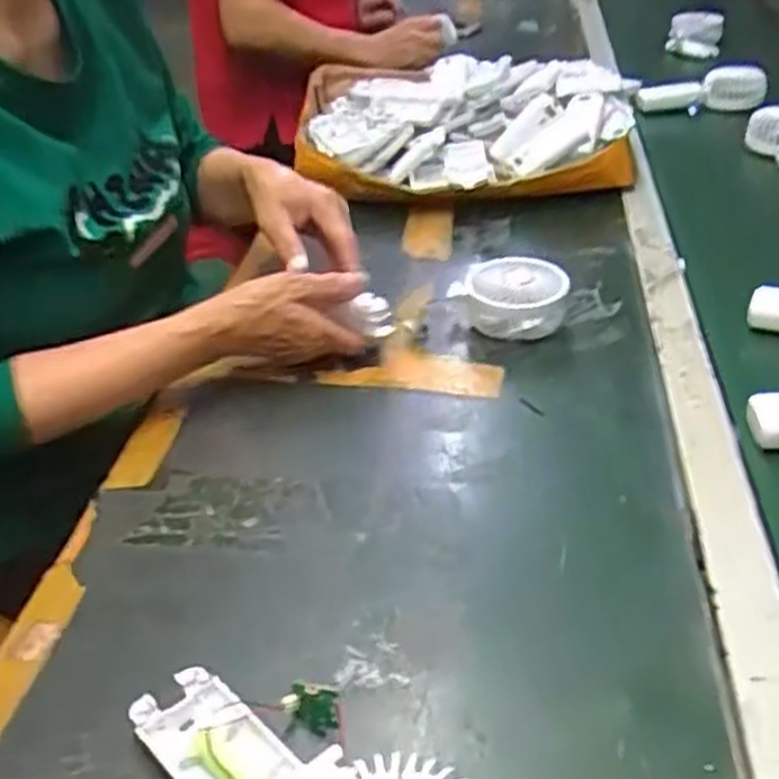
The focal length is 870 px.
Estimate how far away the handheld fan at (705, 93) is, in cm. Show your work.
Edges: (636, 91), (767, 89)
Actual span ≈ 18.4 cm
Span in the image = sqrt((767 - 636)^2 + (91 - 89)^2) = 131 px
Depth = focal length * actual span / span in the image = 870 * 18.4 / 131 = 122.2 cm
